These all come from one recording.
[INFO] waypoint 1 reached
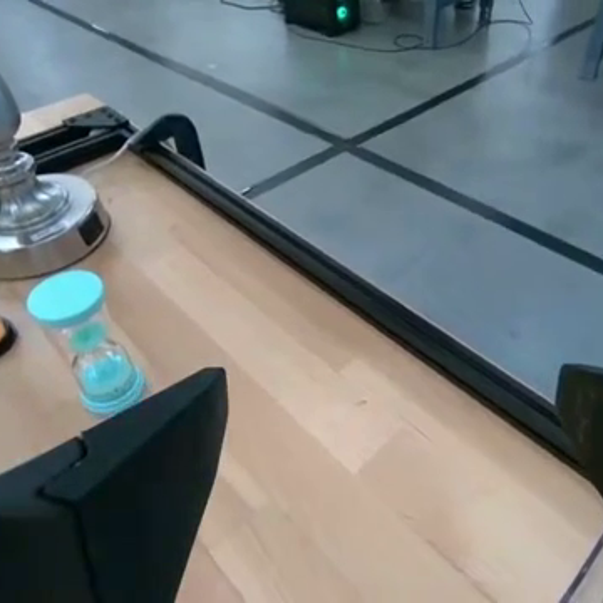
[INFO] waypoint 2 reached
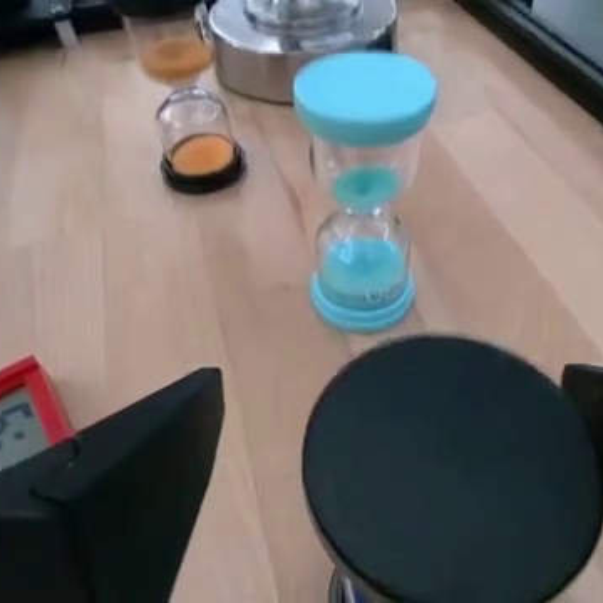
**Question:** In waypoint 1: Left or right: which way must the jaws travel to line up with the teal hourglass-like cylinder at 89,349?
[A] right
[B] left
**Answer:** [B]

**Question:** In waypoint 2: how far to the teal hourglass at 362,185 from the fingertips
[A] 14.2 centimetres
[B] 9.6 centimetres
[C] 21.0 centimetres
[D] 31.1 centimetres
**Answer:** [B]

